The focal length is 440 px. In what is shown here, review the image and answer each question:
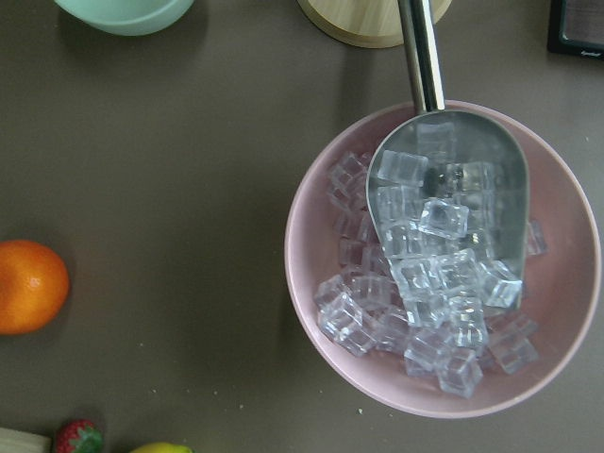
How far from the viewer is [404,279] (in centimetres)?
28.7

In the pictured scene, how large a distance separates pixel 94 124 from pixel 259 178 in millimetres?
154

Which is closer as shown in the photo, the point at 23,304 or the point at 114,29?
the point at 23,304

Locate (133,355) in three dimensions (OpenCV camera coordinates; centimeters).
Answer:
(-14.3, 11.0, 36.8)

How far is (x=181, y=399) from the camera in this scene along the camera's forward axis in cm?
36.3

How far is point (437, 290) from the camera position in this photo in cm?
28.3

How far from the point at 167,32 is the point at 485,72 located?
28.5cm

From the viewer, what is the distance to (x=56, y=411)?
0.364 metres

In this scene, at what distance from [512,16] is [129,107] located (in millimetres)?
350

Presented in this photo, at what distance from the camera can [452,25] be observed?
38.8 cm

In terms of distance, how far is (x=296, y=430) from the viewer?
359 mm

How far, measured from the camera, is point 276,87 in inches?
15.19

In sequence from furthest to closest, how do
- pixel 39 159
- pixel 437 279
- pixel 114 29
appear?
pixel 39 159 → pixel 114 29 → pixel 437 279

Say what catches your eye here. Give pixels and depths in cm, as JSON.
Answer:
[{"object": "pink ice bowl", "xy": [316, 226], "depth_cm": 32.4}, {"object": "orange", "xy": [27, 286], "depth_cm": 32.5}]

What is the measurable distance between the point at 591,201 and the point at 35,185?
0.481 metres

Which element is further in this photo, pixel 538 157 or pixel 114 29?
pixel 114 29

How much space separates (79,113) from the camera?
0.387m

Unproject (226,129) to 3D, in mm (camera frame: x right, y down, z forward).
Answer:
(-67, -84, 383)
